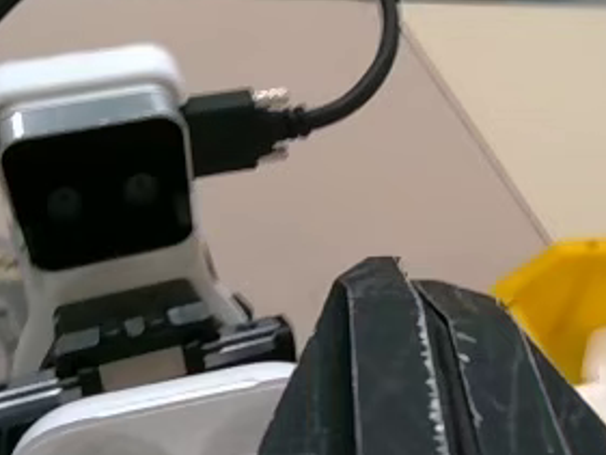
Question: What distance is the spot at <74, 438> from the camera at, in millimetres?
Answer: 139 mm

Question: What distance is the spot at <87, 123> from the camera at, in millimetres?
Answer: 186 mm

Question: What distance is the spot at <436, 102> from the camera at, in millimetres?
Answer: 665 mm

